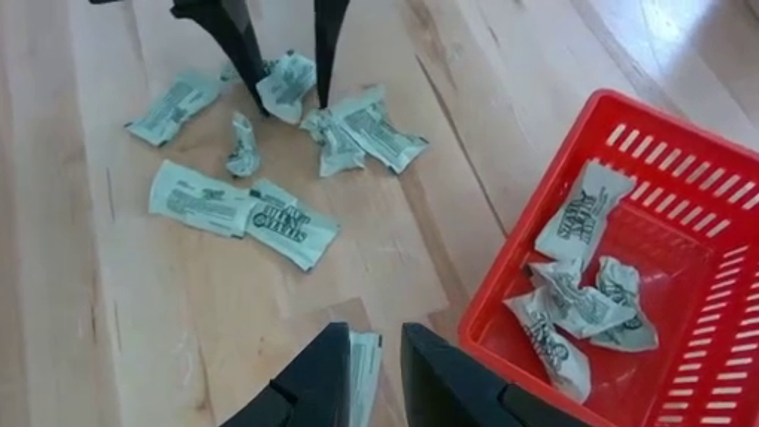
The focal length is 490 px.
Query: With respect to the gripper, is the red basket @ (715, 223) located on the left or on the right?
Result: Right
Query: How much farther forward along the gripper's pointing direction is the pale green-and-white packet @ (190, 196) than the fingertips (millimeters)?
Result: 182 mm
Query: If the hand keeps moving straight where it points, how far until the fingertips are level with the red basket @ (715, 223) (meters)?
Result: 0.148 m
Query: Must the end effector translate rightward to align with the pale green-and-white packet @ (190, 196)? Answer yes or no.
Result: No
